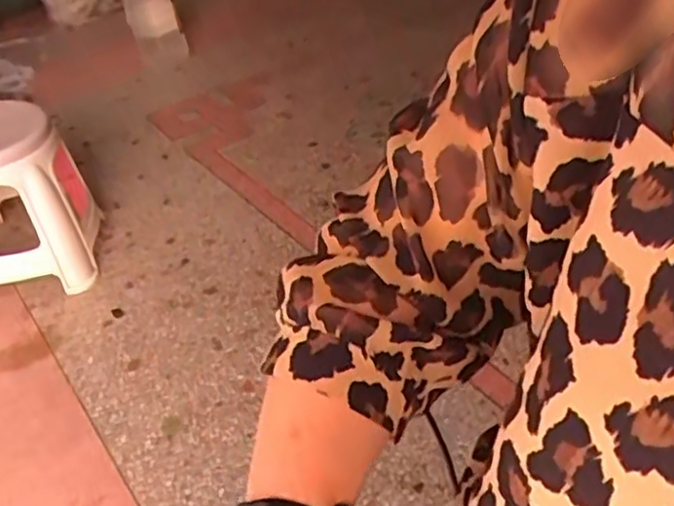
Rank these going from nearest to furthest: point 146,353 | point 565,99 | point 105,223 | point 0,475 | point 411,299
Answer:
point 565,99 < point 411,299 < point 0,475 < point 146,353 < point 105,223

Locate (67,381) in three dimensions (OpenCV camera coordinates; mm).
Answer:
(-493, 235, 1191)

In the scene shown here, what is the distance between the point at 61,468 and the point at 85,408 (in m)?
0.11

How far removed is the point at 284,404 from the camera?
308 mm

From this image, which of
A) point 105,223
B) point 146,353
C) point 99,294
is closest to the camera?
point 146,353

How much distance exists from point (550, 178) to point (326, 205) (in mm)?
1308

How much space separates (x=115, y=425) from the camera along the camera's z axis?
3.559 feet

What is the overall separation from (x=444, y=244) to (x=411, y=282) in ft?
0.08

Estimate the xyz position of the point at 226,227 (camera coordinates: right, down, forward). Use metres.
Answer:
(-0.263, -0.060, 1.575)

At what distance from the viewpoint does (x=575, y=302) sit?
0.740ft

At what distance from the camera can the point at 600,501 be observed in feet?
0.67

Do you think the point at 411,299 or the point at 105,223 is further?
the point at 105,223

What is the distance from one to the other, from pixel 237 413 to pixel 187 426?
0.08 m

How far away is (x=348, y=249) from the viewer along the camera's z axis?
33.7 cm

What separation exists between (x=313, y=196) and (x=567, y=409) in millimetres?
1399

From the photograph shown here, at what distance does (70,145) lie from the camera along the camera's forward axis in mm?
2080

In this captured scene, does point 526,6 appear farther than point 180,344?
No

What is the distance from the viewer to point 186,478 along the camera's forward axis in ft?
3.29

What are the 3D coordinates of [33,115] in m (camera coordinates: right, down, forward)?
(-0.640, -0.290, 1.374)

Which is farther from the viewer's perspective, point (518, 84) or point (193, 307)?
point (193, 307)

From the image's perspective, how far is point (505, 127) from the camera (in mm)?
259

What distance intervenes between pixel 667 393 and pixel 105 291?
1.32 meters

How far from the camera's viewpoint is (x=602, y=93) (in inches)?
9.12
